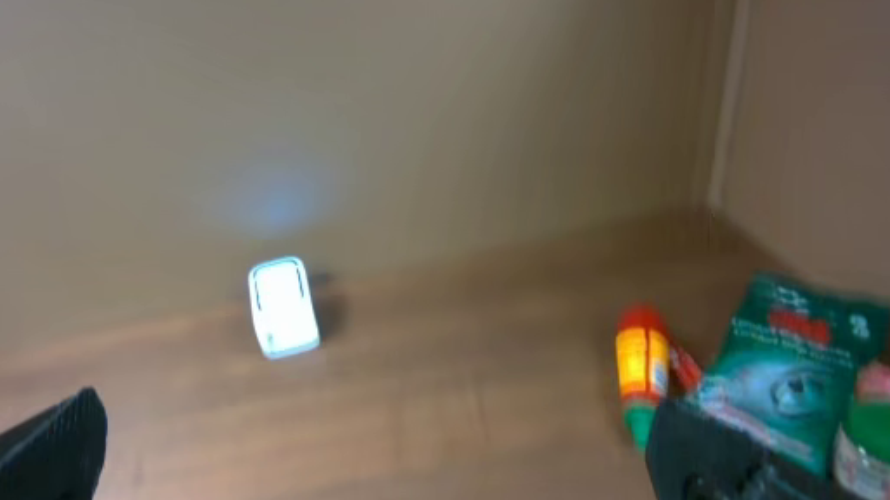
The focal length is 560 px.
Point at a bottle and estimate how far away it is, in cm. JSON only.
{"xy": [642, 330], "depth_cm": 68.0}
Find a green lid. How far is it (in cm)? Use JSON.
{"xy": [889, 427], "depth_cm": 49.1}
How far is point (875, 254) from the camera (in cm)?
66.6
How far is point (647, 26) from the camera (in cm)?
81.5
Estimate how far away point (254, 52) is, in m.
0.774
